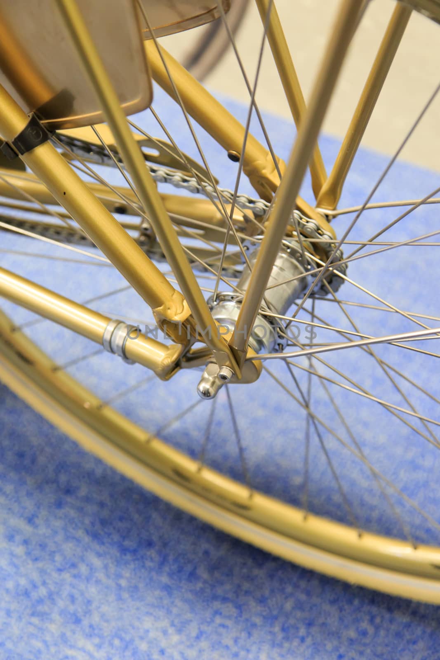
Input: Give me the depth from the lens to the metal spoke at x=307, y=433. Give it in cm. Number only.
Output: 65
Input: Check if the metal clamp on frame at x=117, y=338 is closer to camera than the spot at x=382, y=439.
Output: yes
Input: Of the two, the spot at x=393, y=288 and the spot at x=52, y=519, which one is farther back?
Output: spot at x=393, y=288
